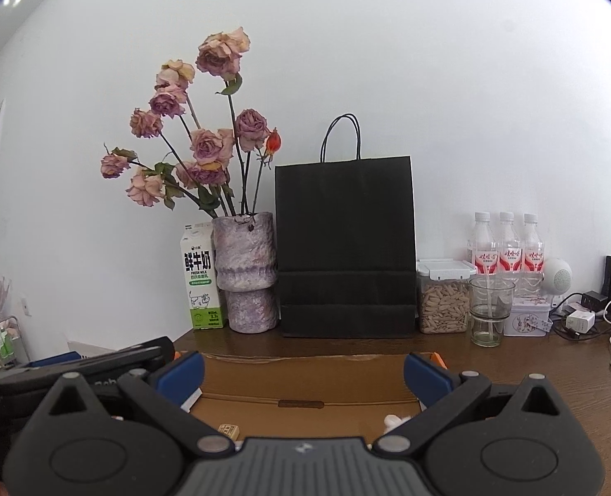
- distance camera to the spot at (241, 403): 35.9cm
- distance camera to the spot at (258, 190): 66.8cm
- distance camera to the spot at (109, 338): 86.9cm
